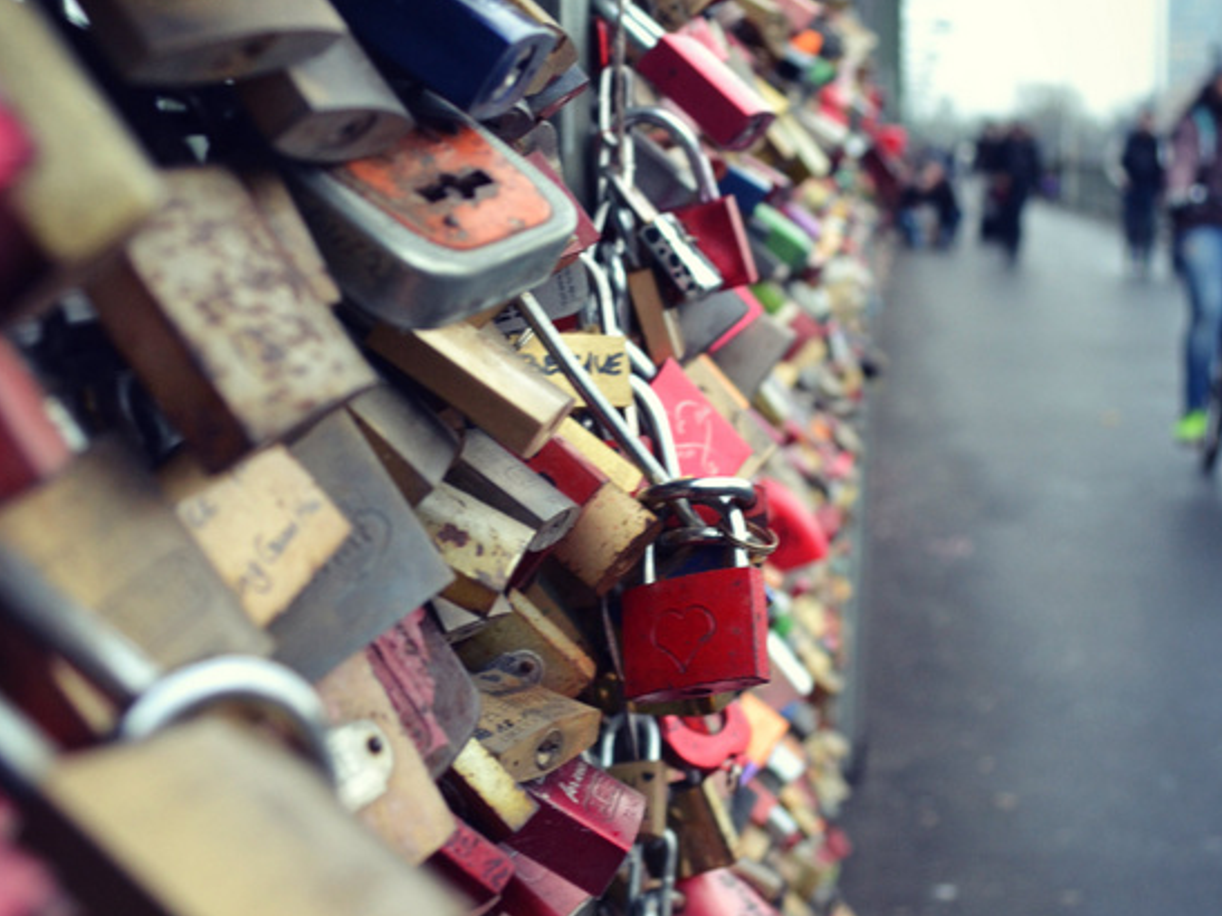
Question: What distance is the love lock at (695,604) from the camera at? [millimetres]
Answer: Close to 507 millimetres.

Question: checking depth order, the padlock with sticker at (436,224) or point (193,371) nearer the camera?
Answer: It looks like point (193,371) is nearer.

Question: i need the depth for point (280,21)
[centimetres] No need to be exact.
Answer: It's 34 centimetres away.

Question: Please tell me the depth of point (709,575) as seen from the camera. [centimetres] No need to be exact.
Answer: Maybe 51 centimetres.

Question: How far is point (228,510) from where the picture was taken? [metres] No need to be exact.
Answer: I'd estimate 0.36 metres.

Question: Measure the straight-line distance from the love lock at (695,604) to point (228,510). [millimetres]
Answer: It comes to 176 millimetres.

